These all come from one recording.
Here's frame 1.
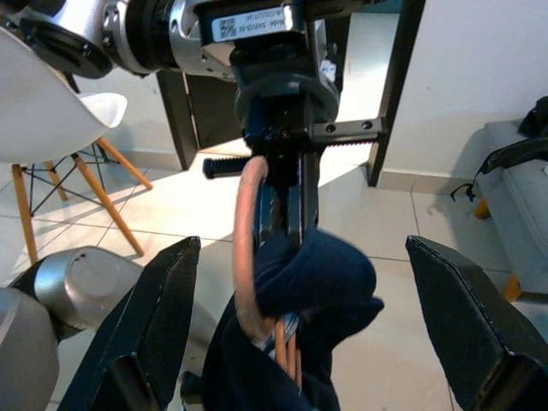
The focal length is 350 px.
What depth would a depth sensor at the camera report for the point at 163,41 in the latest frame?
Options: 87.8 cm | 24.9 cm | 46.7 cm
24.9 cm
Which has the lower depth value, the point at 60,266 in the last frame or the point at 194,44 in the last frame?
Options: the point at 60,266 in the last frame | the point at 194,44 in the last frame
the point at 194,44 in the last frame
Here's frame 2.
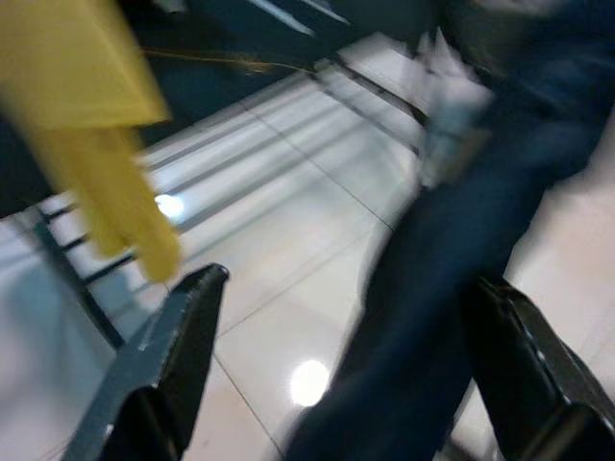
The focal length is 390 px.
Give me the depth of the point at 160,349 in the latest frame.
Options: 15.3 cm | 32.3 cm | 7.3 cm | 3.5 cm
7.3 cm
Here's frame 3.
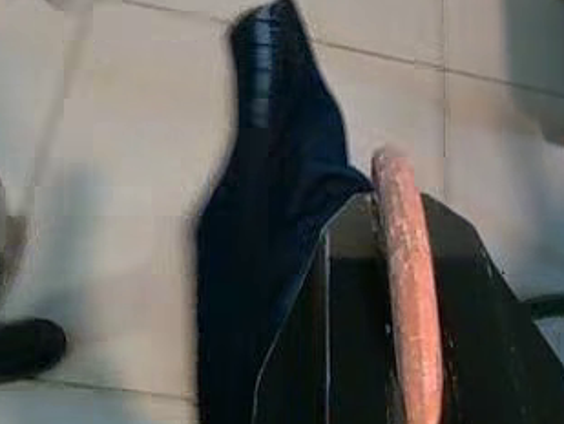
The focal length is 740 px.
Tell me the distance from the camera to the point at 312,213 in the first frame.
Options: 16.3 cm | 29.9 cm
16.3 cm
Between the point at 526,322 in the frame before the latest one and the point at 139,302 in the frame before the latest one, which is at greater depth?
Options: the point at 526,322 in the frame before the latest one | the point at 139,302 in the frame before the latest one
the point at 139,302 in the frame before the latest one
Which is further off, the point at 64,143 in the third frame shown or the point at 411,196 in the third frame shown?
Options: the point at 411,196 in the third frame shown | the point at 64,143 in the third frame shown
the point at 64,143 in the third frame shown
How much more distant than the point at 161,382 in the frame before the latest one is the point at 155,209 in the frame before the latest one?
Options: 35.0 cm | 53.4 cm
53.4 cm
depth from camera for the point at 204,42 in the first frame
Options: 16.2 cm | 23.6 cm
16.2 cm
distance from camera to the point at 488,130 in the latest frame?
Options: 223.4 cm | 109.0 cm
109.0 cm
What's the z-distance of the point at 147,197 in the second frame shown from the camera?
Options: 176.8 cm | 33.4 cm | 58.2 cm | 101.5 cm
58.2 cm
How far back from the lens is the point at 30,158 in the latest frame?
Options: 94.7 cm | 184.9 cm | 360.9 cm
94.7 cm
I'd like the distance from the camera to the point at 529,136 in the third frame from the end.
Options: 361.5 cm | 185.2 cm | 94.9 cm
94.9 cm
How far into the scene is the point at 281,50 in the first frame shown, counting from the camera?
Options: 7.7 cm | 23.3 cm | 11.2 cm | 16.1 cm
16.1 cm
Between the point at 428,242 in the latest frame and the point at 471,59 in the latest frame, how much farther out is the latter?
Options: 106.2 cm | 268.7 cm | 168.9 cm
106.2 cm
